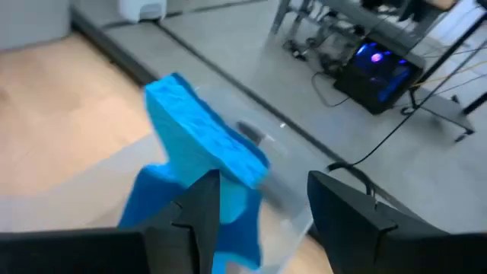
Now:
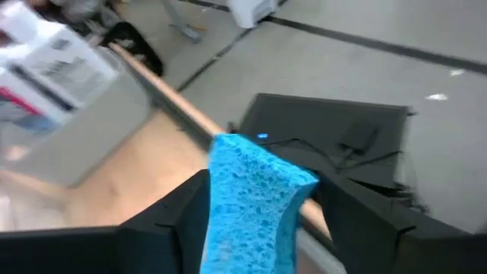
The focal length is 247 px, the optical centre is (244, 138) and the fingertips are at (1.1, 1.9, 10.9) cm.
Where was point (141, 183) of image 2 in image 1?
[55, 97]
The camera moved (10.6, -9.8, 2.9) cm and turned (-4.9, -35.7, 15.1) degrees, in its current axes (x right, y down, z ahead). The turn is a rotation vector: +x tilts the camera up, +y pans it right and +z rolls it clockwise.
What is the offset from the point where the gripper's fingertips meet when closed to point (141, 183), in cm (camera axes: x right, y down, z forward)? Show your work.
In image 1: (55, 97)
Lens distortion: small
With the camera's turn undone = (55, 97) rotated by (4.9, 35.7, -15.1) degrees = (229, 108)
Disparity in x = 229 - 141 = 88 px
Pixels from centre = 229 - 244 = -15 px
Depth = (focal length * move right - pixels from centre * move ahead) / disparity = (247 * 10.6 - (-15) * 2.9) / 88 = (2618.2 - (-43.5)) / 88 = 2661.7 / 88 = 30.2 cm
Right of the camera = (x - centre x) * depth / focal length = (141 - 244) * 30.2 / 247 = -12.6 cm
Down from the camera = (y - centre y) * depth / focal length = (183 - 138) * 30.2 / 247 = 5.5 cm
Offset = (right, down, depth) - fingertips = (-12.6, 5.5, 30.2) - (1.1, 1.9, 10.9) = (-13.7, 3.6, 19.3) cm
Between the fingers? no
